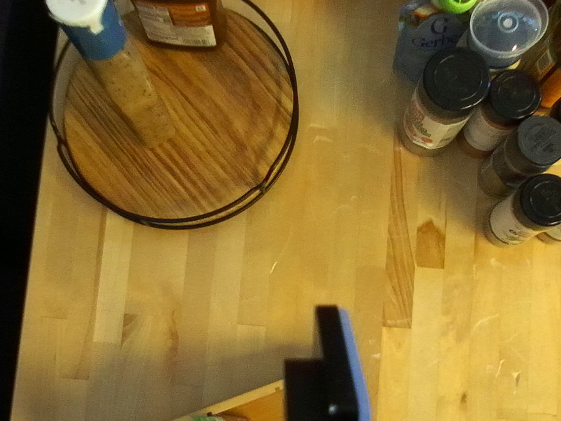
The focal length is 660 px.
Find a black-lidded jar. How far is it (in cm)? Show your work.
Pixel: (532, 149)
Edge pixels: (505, 138), (535, 174)
Size in pixels = √((535 - 505)² + (174 - 138)²) = 47 px
True size ≈ 3.9 cm
Depth = focal length · true size / size in pixels = 660 · 3.9 / 47 = 54.8 cm
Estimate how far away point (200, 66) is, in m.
0.651
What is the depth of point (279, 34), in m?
0.625
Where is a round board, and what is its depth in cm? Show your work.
Pixel: (181, 184)
Edge pixels: (174, 50), (181, 226)
Size in pixels = √((181 - 174)² + (226 - 50)²) = 176 px
True size ≈ 17.8 cm
Depth = focal length · true size / size in pixels = 660 · 17.8 / 176 = 66.8 cm
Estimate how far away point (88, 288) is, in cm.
65.8
